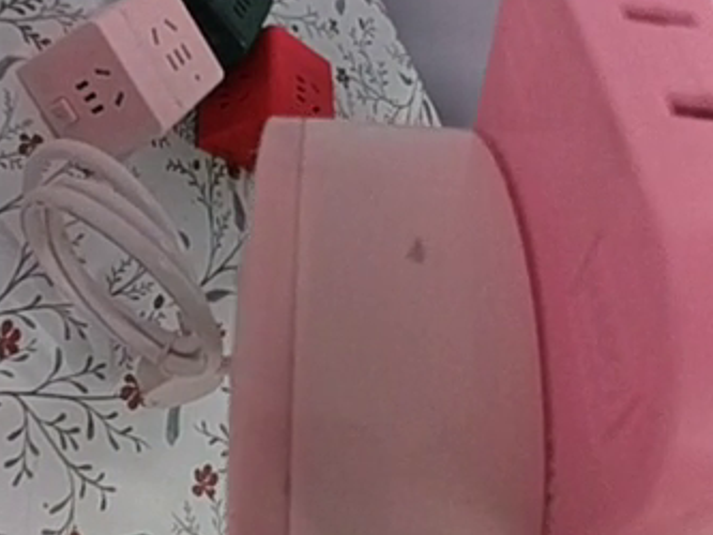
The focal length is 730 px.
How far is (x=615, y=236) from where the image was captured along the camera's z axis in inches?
2.09

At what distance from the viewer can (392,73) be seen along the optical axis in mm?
651

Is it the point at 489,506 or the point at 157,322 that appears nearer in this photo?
the point at 489,506

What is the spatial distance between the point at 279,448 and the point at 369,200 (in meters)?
0.026

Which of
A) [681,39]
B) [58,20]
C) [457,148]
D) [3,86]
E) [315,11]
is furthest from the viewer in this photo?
[315,11]

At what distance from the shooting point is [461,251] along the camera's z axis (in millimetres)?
71

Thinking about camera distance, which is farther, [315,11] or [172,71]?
[315,11]

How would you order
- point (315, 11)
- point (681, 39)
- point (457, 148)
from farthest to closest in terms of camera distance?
point (315, 11) > point (457, 148) > point (681, 39)

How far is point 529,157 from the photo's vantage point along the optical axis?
72 millimetres

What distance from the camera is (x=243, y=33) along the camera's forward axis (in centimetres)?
36.0

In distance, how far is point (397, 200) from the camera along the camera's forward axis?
7.3 centimetres

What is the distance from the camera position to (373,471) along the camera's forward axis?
0.201 feet

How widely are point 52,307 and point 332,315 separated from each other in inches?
10.44

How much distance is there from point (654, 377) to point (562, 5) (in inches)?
1.43

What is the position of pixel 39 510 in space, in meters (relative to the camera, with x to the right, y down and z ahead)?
(-0.129, 0.100, 0.268)

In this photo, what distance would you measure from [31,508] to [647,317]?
28.1cm

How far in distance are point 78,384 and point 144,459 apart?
0.165 feet

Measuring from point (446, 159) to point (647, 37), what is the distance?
0.027m

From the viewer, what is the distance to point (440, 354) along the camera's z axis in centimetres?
6.6

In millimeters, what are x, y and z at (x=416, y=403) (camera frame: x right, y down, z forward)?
(5, 12, 64)

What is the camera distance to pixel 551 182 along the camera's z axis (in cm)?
6.6

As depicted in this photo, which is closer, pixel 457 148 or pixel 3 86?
pixel 457 148

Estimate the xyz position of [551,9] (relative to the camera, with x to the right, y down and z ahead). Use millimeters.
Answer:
(19, -25, 67)
